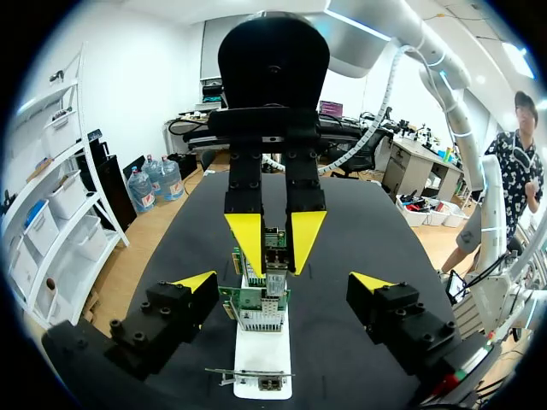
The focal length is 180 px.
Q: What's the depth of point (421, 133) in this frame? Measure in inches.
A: 79.5 inches
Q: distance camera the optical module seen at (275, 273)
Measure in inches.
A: 4.7 inches
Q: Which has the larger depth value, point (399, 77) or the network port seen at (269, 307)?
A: point (399, 77)
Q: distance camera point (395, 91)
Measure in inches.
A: 80.0 inches
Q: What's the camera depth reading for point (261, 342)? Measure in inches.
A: 8.4 inches
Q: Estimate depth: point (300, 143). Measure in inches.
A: 5.2 inches
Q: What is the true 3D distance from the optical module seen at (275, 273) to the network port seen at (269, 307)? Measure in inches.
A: 2.7 inches
